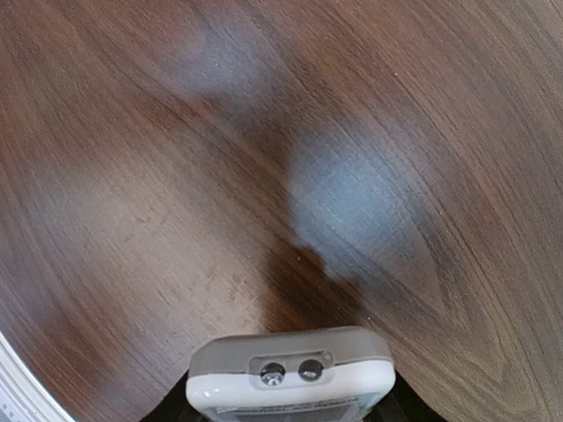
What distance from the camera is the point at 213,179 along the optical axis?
5.25 inches

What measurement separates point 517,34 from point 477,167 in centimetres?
9.2

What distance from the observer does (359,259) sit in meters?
0.134

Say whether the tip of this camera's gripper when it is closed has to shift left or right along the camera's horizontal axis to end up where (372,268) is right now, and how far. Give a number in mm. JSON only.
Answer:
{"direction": "right", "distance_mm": 39}

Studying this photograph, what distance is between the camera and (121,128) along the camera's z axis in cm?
13.3

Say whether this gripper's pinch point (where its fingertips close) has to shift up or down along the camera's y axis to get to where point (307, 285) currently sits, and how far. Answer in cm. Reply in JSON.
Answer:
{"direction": "up", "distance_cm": 1.9}

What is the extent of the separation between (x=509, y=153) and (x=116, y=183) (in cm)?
20.6

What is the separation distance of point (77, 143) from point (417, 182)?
17.8 cm

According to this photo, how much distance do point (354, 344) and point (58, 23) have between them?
235 mm

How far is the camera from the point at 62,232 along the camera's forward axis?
0.462 ft

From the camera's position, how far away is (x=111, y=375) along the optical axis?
0.149 m

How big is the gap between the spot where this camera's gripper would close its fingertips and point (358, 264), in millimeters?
60

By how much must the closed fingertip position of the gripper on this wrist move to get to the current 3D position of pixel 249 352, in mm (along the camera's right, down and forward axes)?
(-9, -24, -33)

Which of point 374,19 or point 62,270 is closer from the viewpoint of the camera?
point 374,19

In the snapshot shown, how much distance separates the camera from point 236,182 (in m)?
0.133

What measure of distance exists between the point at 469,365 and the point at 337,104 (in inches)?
6.46

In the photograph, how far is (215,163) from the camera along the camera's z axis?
13.3 cm

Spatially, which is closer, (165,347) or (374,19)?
(374,19)

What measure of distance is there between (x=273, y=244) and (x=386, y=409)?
0.288ft

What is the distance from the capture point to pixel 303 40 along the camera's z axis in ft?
0.411

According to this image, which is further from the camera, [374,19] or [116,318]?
[116,318]

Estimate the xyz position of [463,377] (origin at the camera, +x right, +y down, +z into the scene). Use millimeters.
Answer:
(107, 101, 138)

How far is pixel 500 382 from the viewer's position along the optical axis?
0.451 ft

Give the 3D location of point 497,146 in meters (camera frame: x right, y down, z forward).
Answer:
(0.109, -0.032, 0.125)

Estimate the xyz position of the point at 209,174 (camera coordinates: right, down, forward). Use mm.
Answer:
(-35, -16, 133)
